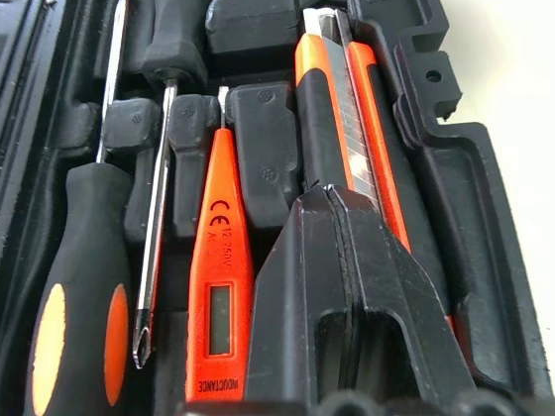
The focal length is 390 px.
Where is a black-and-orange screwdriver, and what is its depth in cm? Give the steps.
Position in the image: (79, 308)
Edges: (50, 273), (128, 280)
Apparent size = sqrt((128 - 50)**2 + (280 - 273)**2) = 78 px
Actual size ~ 2.1 cm
Distance from the camera = focal length * actual size / apparent size = 390 * 2.1 / 78 = 10.5 cm
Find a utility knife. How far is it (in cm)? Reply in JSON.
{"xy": [328, 100], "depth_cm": 12.4}
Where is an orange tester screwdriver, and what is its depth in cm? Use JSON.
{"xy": [218, 287], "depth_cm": 10.6}
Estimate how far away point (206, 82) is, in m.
0.147
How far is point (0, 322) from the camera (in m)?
0.106
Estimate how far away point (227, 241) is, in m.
0.111
